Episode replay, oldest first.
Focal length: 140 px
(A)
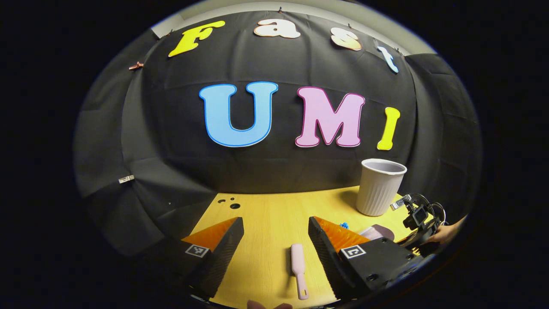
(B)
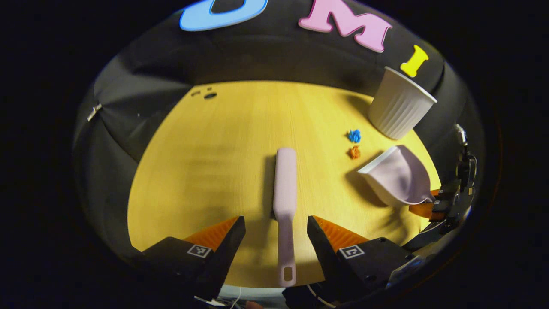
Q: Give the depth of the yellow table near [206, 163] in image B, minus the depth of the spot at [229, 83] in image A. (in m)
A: -0.180 metres
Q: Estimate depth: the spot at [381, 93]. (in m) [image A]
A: 0.491 metres
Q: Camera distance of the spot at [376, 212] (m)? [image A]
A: 0.420 metres
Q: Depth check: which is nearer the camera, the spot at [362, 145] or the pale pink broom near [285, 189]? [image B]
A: the pale pink broom near [285, 189]
